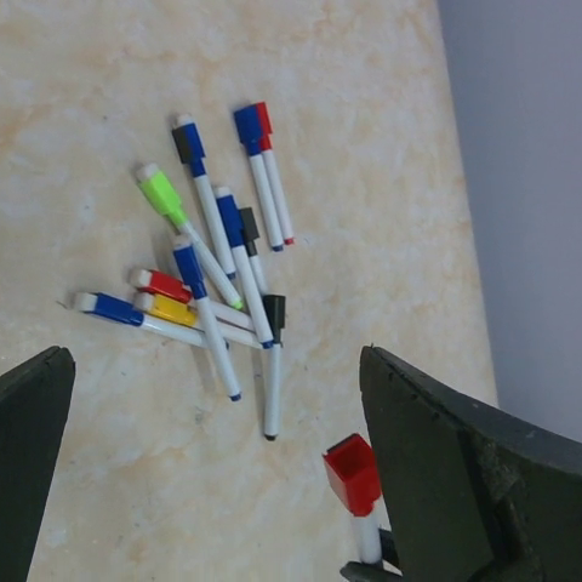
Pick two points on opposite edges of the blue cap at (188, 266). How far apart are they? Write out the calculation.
Actual span ≈ 4.1 cm
Edges: (178, 235), (199, 299)
Span in the image = √((199 − 178)² + (299 − 235)²) = 67 px
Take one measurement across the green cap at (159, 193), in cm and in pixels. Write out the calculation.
Actual span ≈ 4.1 cm
Edges: (142, 168), (181, 223)
Span in the image = √((181 − 142)² + (223 − 168)²) = 67 px
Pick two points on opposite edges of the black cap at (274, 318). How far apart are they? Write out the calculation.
Actual span ≈ 3.1 cm
Edges: (274, 295), (274, 340)
Span in the image = 340 − 295 = 45 px
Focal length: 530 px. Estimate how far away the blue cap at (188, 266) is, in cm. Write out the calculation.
Depth = focal length × actual span / span in the image = 530 × 4.1 / 67 = 32.4 cm
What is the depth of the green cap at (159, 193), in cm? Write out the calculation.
Depth = focal length × actual span / span in the image = 530 × 4.1 / 67 = 32.4 cm
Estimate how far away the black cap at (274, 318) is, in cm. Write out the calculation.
Depth = focal length × actual span / span in the image = 530 × 3.1 / 45 = 36.5 cm
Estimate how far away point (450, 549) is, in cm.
9.2
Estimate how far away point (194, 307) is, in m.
0.33
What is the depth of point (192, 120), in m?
0.34
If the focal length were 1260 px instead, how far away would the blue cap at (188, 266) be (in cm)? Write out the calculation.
Depth = focal length × actual span / span in the image = 1260 × 4.1 / 67 = 77.1 cm
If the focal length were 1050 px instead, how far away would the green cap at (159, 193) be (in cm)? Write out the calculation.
Depth = focal length × actual span / span in the image = 1050 × 4.1 / 67 = 64.3 cm
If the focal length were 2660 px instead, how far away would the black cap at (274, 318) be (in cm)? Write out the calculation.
Depth = focal length × actual span / span in the image = 2660 × 3.1 / 45 = 183.2 cm
